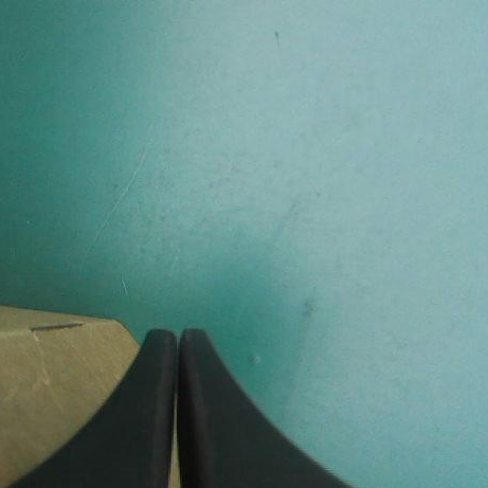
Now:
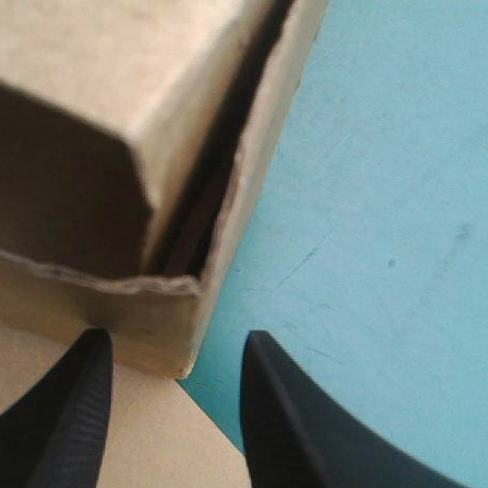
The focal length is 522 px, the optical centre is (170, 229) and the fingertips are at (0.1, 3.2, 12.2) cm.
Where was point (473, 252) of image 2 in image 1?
[321, 324]
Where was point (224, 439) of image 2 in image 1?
out of view
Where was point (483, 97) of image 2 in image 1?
[287, 169]
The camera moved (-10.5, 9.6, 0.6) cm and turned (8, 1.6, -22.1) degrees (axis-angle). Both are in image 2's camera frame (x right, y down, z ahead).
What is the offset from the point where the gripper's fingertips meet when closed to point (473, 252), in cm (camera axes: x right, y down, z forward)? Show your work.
Match in image 1: (321, 324)
Lens distortion: small
Corrected for the turn = (321, 324) rotated by (-8, -1.6, 22.1) degrees = (249, 449)
Disparity in x = 249 - 473 = -224 px
Pixels from centre = 249 - 170 = 79 px
Depth = (focal length * move right - pixels from centre * move ahead) / disparity = (522 * (-10.5) - 79 * 0.6) / (-224) = (-5481 - 47.4) / (-224) = -5528.4 / (-224) = 24.7 cm
Right of the camera = (x - centre x) * depth / focal length = (473 - 170) * 24.7 / 522 = 14.3 cm
Down from the camera = (y - centre y) * depth / focal length = (252 - 229) * 24.7 / 522 = 1.1 cm
From the fingertips = (right, down, depth) - fingertips = (14.3, 1.1, 24.7) - (0.1, 3.2, 12.2) = (14.2, -2.1, 12.5) cm
Between the fingers? no
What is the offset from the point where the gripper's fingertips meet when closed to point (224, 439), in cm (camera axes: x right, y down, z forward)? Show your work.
Match in image 1: out of view, so can't triangulate
Depth ~ 21.8 cm
Right of the camera = (x - centre x) * depth / focal length = (224 - 170) * 21.8 / 522 = 2.3 cm
Down from the camera = (y - centre y) * depth / focal length = (439 - 229) * 21.8 / 522 = 8.8 cm
From the fingertips = (right, down, depth) - fingertips = (2.3, 8.8, 21.8) - (0.1, 3.2, 12.2) = (2.2, 5.6, 9.6) cm
Between the fingers? no
